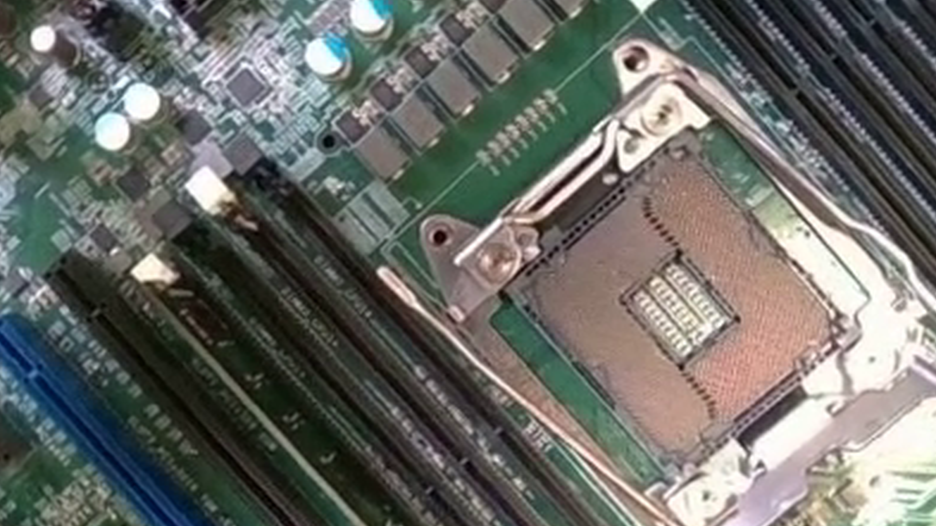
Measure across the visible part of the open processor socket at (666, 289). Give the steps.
True span ≈ 8.5 cm
Edges: (555, 164), (819, 461)
Span in pixels = √((819 - 555)² + (461 - 164)²) = 397 px
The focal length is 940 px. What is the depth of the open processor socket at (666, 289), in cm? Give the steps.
Distance = focal length × true span / span in pixels = 940 × 8.5 / 397 = 20.1 cm
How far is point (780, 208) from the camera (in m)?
0.202
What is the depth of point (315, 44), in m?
0.197
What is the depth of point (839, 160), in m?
0.195
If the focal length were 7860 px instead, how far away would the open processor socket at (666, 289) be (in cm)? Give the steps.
Distance = focal length × true span / span in pixels = 7860 × 8.5 / 397 = 168.3 cm
